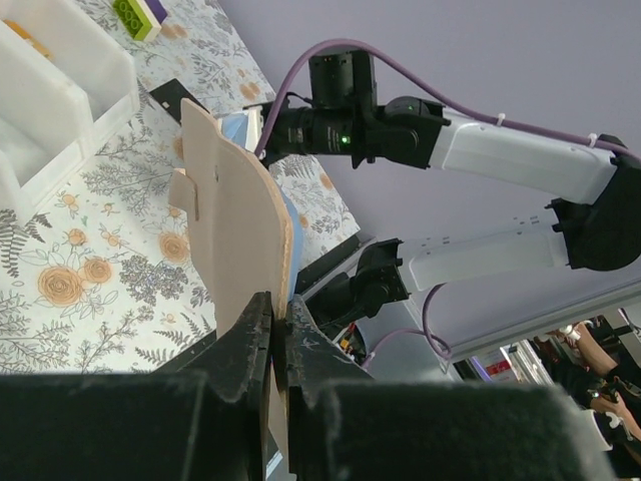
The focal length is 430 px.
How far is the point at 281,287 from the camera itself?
12.6 centimetres

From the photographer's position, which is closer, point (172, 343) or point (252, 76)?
point (172, 343)

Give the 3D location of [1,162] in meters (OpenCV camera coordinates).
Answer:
(-0.243, -0.059, 0.306)

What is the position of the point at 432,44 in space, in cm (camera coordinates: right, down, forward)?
(20.4, -36.0, 81.3)

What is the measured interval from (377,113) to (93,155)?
1.069ft

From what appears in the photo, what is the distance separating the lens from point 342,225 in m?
0.865

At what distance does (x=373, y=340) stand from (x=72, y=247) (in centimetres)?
50.8

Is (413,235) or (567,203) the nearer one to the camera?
(567,203)

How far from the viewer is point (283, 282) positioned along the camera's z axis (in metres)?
0.126

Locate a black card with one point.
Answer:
(176, 97)

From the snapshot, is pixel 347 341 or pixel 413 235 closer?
pixel 347 341

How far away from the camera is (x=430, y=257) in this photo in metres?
0.571

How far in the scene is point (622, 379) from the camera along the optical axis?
4.052 feet

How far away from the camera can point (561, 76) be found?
29.41 inches

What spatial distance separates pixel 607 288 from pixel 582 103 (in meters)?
0.323

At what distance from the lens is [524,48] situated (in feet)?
2.484

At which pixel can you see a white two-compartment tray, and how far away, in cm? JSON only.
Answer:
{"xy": [72, 95], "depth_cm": 38.6}

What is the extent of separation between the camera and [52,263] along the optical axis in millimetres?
378

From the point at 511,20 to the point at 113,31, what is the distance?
64.4 cm
